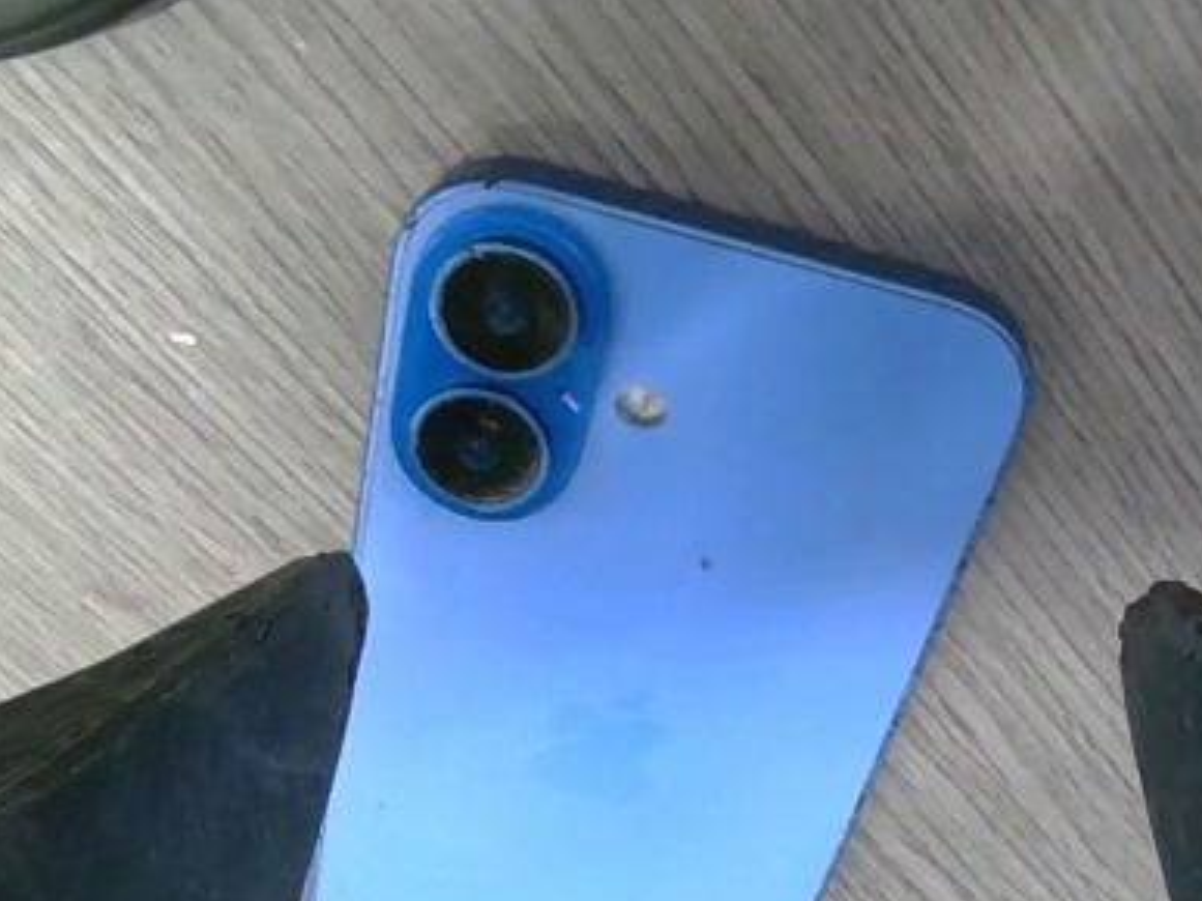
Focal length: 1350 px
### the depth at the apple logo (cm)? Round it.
18 centimetres

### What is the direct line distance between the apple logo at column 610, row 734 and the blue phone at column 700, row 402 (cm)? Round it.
5 centimetres

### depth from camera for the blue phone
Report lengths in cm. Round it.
15 centimetres

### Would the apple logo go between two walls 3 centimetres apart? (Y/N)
Y

